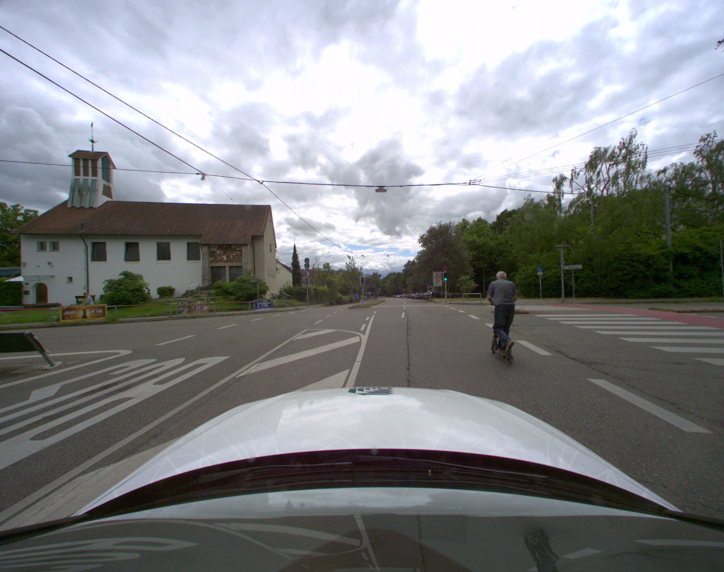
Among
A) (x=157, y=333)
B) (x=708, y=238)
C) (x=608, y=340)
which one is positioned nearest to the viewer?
(x=608, y=340)

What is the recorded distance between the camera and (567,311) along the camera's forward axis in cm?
1337

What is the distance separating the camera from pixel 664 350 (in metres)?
6.10

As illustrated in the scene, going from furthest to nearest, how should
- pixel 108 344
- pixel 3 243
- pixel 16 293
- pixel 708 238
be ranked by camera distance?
pixel 3 243
pixel 16 293
pixel 708 238
pixel 108 344

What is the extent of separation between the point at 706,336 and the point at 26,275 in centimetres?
5170

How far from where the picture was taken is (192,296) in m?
26.4

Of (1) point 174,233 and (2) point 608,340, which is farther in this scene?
(1) point 174,233

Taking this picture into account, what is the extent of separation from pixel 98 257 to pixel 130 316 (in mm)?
23374

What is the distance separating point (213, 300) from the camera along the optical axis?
22.9m

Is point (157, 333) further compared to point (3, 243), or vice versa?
point (3, 243)

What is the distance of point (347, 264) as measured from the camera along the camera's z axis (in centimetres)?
4852

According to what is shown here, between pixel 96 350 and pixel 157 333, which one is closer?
pixel 96 350

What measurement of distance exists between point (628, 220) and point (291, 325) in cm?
2629

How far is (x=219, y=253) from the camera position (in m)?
32.2

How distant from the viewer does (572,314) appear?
12151mm

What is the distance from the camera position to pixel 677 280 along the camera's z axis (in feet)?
71.1

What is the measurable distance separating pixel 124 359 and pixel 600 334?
12.7 metres

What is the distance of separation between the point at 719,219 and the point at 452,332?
3833 centimetres

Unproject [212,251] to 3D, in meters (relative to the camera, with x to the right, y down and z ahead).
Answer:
(-18.26, -3.88, 32.08)

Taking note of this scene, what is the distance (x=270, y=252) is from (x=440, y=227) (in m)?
24.3

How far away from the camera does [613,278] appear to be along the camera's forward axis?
22504 millimetres

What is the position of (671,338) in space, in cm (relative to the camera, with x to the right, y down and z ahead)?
(817, 144, 728)

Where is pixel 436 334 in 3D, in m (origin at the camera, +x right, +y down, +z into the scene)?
(2.12, 1.51, 8.28)
